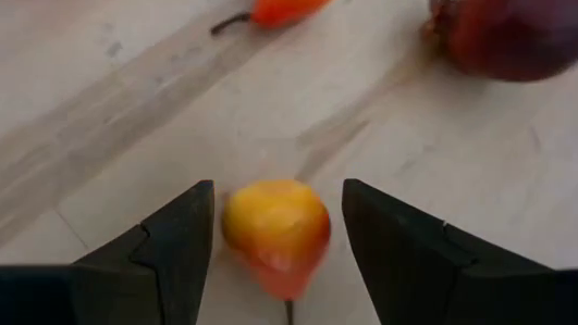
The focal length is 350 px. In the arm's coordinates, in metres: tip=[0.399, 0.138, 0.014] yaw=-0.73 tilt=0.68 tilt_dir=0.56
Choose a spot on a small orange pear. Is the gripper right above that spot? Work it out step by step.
Small orange pear: at (274, 232)
Where the gripper would land: (278, 193)
Offset right in the picture ≈ -0.005 m
Offset up in the picture ≈ -0.012 m
Picture right, in the arm's axes = (cos(yaw), sin(yaw)) = (cos(-0.73), sin(-0.73)) = (0.745, -0.667)
Picture up, in the arm's axes = (-sin(yaw), cos(yaw)) = (0.667, 0.745)
Move = offset right · picture right + offset up · picture up = -0.005 · (0.745, -0.667) + (-0.012) · (0.667, 0.745) = (-0.012, -0.006) m
Target = tip + move = (0.399, 0.138) + (-0.012, -0.006) = (0.387, 0.132) m
Length of the move = √((-0.012)² + (-0.006)²) = 0.013 m
Lined up (within 0.02 m)? 0.013 < 0.02, so yes
